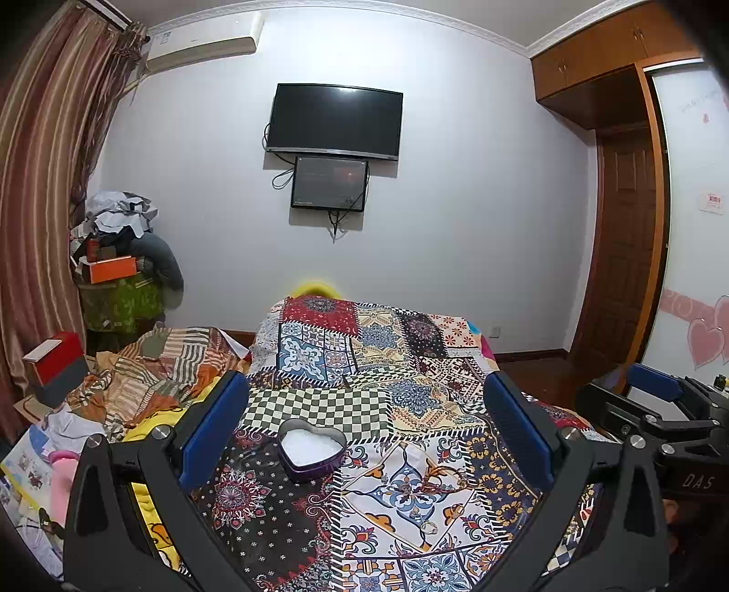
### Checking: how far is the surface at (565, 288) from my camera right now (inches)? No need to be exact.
73 in.

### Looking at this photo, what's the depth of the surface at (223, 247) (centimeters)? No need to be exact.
147 cm.

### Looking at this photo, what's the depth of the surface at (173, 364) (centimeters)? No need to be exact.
80 cm.

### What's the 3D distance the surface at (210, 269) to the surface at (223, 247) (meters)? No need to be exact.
0.16 m.

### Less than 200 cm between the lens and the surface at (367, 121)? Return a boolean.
True

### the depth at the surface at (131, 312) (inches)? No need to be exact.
43 in.

